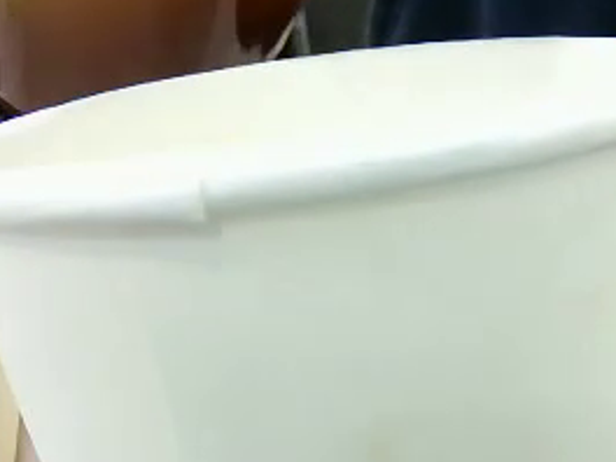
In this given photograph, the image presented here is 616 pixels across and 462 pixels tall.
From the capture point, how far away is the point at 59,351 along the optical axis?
0.222 feet

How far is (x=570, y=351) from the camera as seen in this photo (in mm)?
65

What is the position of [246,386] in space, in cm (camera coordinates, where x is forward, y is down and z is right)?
(6.2, 1.1, -0.5)

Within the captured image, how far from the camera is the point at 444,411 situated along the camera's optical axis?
63 millimetres

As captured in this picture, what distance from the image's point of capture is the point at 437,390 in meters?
0.062

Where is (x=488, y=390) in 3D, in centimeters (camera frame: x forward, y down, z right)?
(6.3, 1.2, 1.4)

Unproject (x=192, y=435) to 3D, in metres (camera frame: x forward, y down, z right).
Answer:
(0.064, 0.016, -0.009)

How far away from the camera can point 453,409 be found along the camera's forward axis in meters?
0.063

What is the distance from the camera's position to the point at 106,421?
0.068 meters

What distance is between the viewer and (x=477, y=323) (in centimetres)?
6.1

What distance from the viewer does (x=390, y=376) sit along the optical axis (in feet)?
0.200

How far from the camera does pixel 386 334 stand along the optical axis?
60mm
